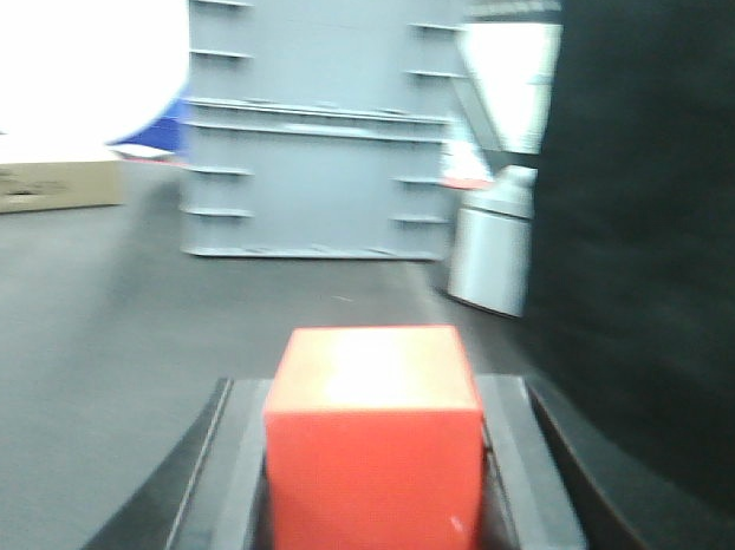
Need the closer of the point seen at column 375, row 477 and the point seen at column 110, row 289 to the camera.
point seen at column 375, row 477
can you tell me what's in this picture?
a gripper has a red-orange block between its jaws over a dark surface, with a grey ridged panel, a pale rounded container and part of a cardboard box behind it.
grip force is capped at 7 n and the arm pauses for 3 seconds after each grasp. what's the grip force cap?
7 n
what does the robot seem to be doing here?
picking up or moving a block
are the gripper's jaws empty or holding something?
they're holding something between them.
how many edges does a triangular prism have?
nine edges
